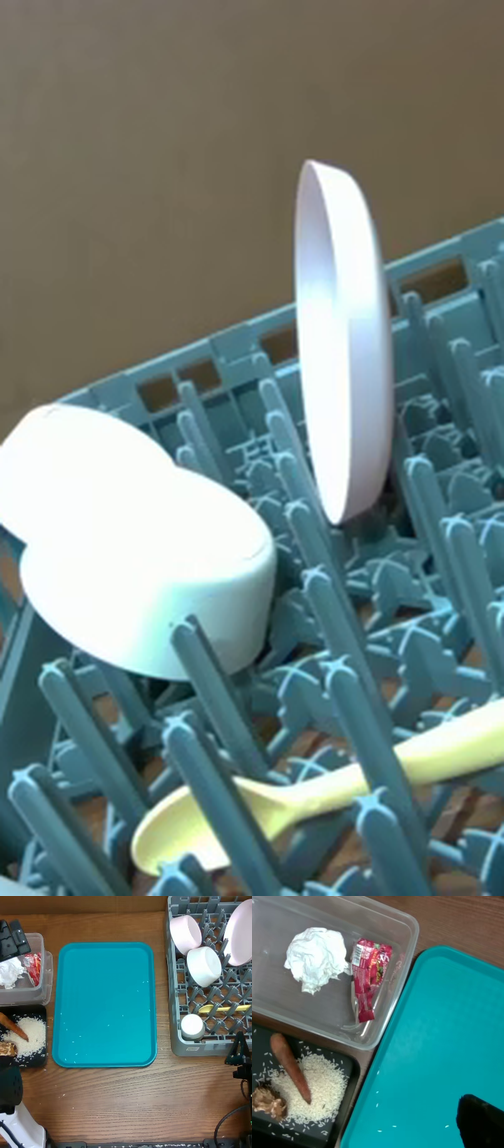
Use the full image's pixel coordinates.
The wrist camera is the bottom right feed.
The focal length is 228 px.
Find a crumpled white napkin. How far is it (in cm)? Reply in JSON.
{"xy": [315, 958], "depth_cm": 33.4}
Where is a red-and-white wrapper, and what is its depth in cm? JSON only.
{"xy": [369, 976], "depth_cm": 37.3}
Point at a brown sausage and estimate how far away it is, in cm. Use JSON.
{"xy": [290, 1067], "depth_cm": 36.2}
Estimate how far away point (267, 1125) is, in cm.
38.1
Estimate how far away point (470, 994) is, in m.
0.398
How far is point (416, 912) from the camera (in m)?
0.400
